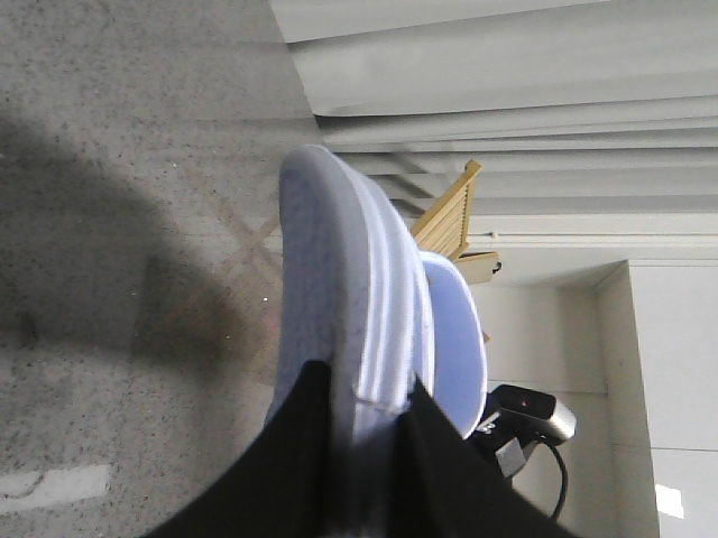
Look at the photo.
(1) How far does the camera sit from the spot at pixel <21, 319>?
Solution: Around 271 mm
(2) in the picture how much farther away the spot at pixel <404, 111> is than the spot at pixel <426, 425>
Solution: Around 805 mm
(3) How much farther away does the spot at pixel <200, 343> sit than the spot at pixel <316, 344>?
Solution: Around 348 mm
